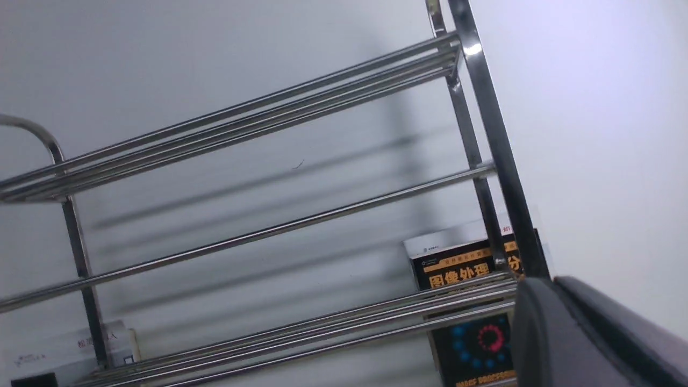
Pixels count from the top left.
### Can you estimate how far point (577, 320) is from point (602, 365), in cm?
1.3 cm.

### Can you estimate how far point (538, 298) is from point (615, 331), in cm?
1.6 cm.

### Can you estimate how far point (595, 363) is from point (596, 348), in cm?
0.4 cm.

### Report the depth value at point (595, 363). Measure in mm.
87 mm.

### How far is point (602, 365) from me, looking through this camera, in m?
0.087 m.

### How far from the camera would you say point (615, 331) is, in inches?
3.7 in.

